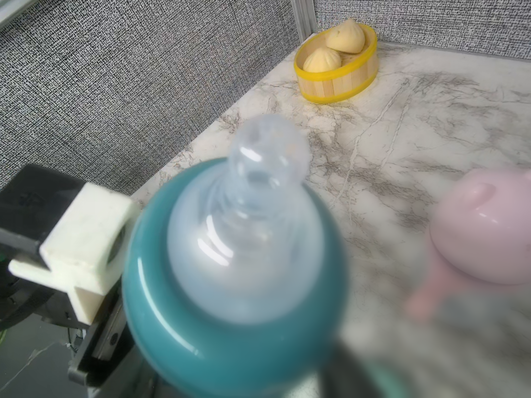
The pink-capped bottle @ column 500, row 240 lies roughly 6.5 inches from the fingertips.
